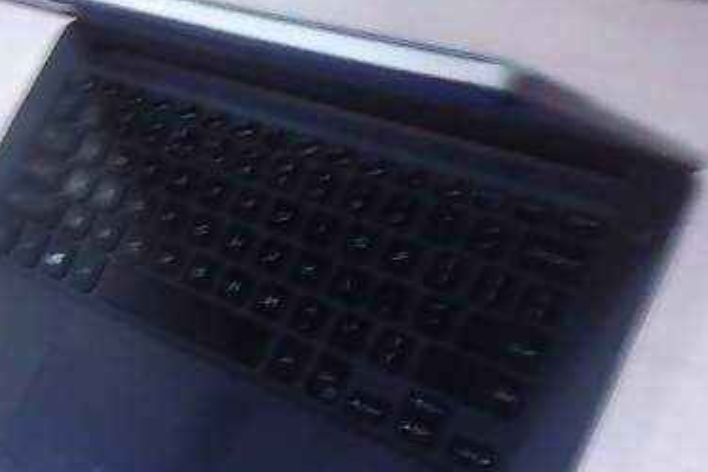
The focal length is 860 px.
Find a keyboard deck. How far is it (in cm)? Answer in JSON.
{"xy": [393, 292], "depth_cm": 33.3}
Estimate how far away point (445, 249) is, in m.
0.330
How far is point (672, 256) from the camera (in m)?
0.311
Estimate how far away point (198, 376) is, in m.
0.356
